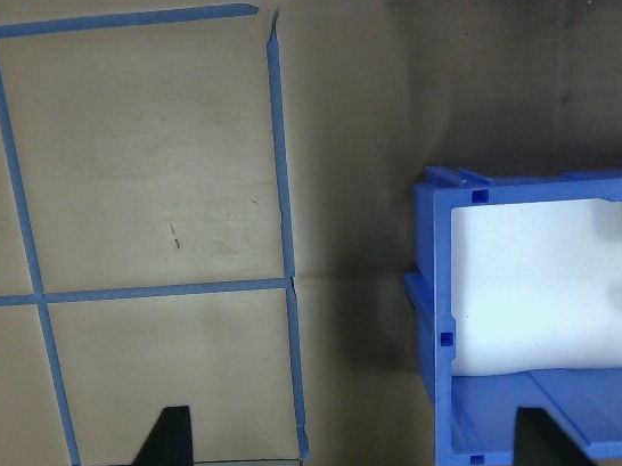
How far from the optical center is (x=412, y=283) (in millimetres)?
456

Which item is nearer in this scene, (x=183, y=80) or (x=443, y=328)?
(x=443, y=328)

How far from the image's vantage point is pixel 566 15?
0.432 metres

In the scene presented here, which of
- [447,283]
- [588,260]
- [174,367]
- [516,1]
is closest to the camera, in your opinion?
[447,283]

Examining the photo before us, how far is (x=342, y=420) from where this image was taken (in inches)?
20.55

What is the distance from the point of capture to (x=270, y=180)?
0.467 metres

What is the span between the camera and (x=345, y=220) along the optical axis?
0.474 meters

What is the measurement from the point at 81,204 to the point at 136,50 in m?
0.144

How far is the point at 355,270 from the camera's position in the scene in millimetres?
485

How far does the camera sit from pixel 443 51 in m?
0.440

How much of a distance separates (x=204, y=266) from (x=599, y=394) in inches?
14.24

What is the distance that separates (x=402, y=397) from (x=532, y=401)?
122 mm

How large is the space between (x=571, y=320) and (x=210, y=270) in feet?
1.092

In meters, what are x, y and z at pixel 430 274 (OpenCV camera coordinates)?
(0.095, 0.033, 0.420)

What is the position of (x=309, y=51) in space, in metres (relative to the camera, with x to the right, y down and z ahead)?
(-0.002, -0.150, 0.441)

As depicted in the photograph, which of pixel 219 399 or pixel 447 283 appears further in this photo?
pixel 219 399

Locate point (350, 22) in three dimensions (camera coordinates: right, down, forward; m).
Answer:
(0.032, -0.172, 0.436)

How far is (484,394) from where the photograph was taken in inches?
18.00

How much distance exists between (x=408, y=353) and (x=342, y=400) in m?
0.081

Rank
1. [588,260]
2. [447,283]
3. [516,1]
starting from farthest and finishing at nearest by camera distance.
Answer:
1. [588,260]
2. [516,1]
3. [447,283]

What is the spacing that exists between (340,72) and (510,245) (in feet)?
0.692

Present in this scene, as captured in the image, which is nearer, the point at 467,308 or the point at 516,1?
the point at 516,1

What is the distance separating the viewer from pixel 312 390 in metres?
0.515
